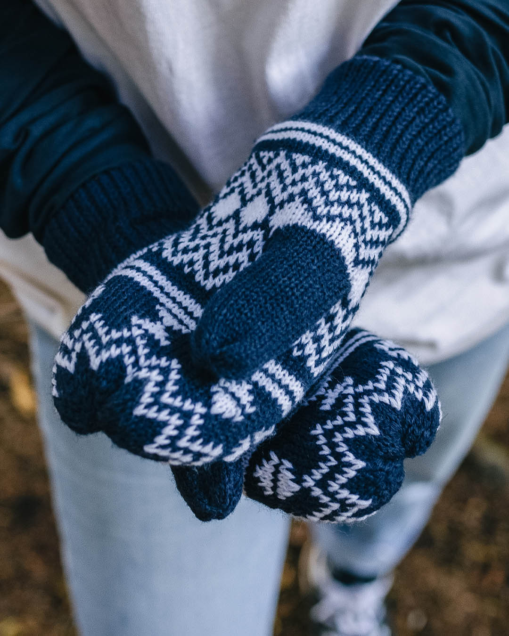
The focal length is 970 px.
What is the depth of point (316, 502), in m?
0.501
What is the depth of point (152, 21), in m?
0.529
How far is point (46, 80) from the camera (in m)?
0.567
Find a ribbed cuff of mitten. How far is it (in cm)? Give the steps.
Location: (391, 120)
Edge pixels: (327, 77), (457, 165)
Apparent size = sqrt((457 - 327)**2 + (165 - 77)**2) = 157 px
Real size ~ 8.6 cm
Distance = focal length * real size / apparent size = 970 * 8.6 / 157 = 53.1 cm
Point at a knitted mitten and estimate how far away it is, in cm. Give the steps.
Location: (266, 248)
Edge pixels: (110, 436), (429, 85)
Apparent size = sqrt((429 - 110)**2 + (436 - 85)**2) = 474 px
Real size ~ 23.8 cm
Distance = focal length * real size / apparent size = 970 * 23.8 / 474 = 48.7 cm
